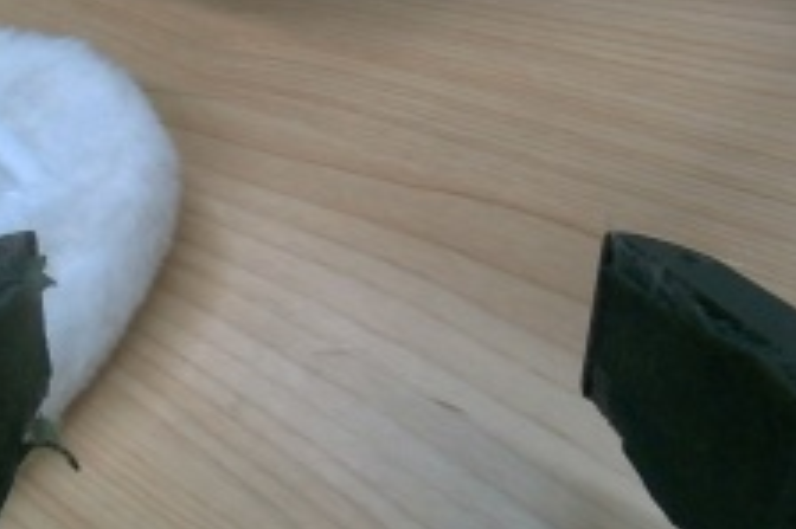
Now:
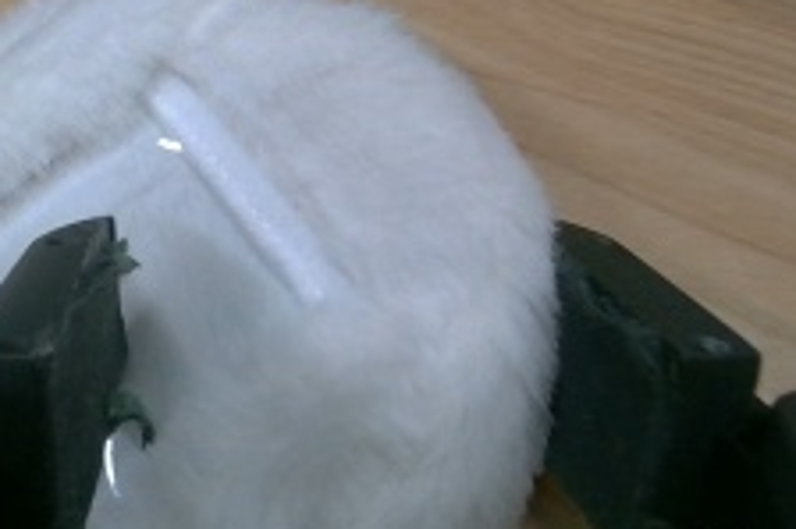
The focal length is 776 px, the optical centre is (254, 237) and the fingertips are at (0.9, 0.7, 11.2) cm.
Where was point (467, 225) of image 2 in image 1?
[110, 137]
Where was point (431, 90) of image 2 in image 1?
[97, 74]
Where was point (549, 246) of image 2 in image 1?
[155, 145]
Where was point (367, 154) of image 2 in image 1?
[62, 110]
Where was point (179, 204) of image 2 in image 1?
out of view
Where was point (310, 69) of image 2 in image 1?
[33, 69]
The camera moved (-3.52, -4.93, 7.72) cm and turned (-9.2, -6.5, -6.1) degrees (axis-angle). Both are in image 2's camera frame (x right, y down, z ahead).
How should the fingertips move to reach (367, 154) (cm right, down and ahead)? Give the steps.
Match in image 1: (62, 110)
Lens distortion: small
Without the rotation = (62, 110) rotated by (9.2, 6.5, 6.1) degrees = (169, -34)
Parallax in x = 169 − 367 = -198 px
Pixels from centre = 169 − 254 = -85 px
Depth = (focal length × move right − pixels from centre × move ahead) ÷ parallax = (776 × (-3.52) − (-85) × 7.72) ÷ (-198) = (-2731.52 − (-656.2)) ÷ (-198) = -2075.32 ÷ (-198) = 10.5 cm
Right of the camera = (x − centre x) × depth ÷ focal length = (367 − 254) × 10.5 ÷ 776 = 1.5 cm
Down from the camera = (y − centre y) × depth ÷ focal length = (154 − 237) × 10.5 ÷ 776 = -1.1 cm
From the fingertips = (right, down, depth) − fingertips = (1.5, -1.1, 10.5) − (0.9, 0.7, 11.2) = (0.6, -1.8, -0.7) cm
Between the fingers? no
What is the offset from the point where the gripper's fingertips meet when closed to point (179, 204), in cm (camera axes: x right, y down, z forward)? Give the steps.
Match in image 1: out of view, so can't triangulate
Depth by eye ≈ 9.2 cm
Right of the camera = (x − centre x) × depth ÷ focal length = (179 − 254) × 9.2 ÷ 776 = -0.9 cm
Down from the camera = (y − centre y) × depth ÷ focal length = (204 − 237) × 9.2 ÷ 776 = -0.4 cm
From the fingertips = (right, down, depth) − fingertips = (-0.9, -0.4, 9.2) − (0.9, 0.7, 11.2) = (-1.8, -1.1, -2.0) cm
Between the fingers? maybe
